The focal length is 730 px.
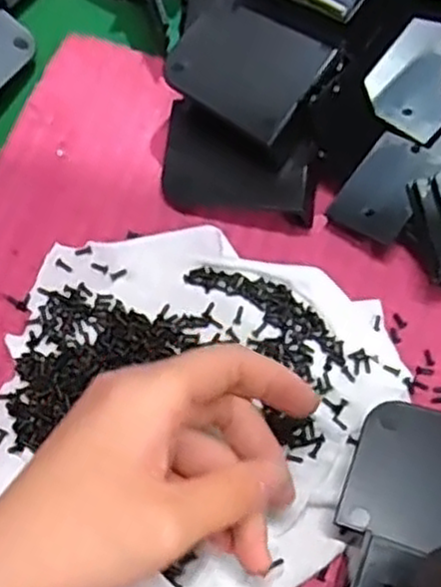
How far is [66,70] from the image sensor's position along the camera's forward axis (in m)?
0.41

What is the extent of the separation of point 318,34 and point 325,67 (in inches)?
0.77

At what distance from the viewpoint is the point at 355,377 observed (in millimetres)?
329

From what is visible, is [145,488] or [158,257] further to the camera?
[158,257]

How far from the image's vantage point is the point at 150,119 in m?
0.40

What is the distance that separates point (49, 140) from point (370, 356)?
0.641 ft

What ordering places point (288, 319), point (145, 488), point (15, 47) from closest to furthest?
point (145, 488)
point (288, 319)
point (15, 47)

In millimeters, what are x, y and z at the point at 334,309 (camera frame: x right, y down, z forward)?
(53, 8, 345)

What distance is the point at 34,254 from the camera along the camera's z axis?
35.9cm

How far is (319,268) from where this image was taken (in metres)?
0.35

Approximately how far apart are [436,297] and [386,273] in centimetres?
2.6

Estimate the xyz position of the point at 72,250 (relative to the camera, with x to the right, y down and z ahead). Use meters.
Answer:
(-0.070, -0.019, 0.359)

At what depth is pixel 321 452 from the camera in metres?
0.31

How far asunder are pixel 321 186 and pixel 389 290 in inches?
2.44

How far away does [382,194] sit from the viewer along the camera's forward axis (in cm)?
35.8

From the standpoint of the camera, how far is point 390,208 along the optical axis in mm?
355

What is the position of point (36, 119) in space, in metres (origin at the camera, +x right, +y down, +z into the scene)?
(-0.094, -0.087, 0.396)

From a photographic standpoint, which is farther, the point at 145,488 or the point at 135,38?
the point at 135,38

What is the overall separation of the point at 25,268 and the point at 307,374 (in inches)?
5.60

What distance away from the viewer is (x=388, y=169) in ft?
1.20

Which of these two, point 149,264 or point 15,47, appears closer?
point 149,264

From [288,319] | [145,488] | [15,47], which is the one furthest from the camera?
[15,47]

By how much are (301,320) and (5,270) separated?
14.2 centimetres
